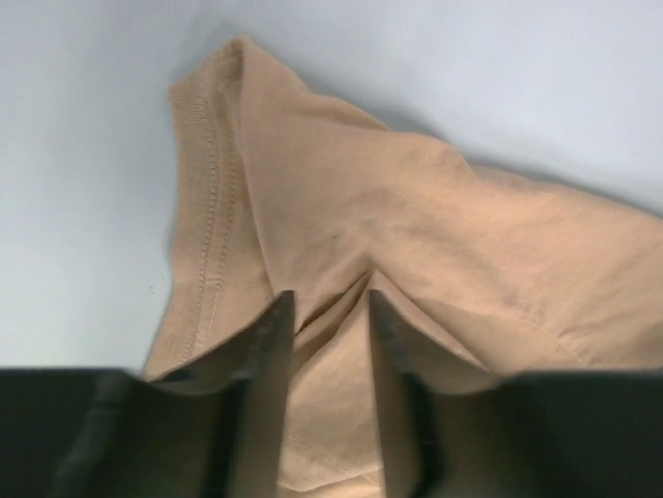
farther-by the cloth @ (329, 311) vs pixel (105, 210)	26 mm.
distance the stitched hem @ (207, 208) to the cloth @ (329, 311)	71 mm.
greater camera distance (pixel (12, 384), pixel (39, 97))	Pixel (39, 97).
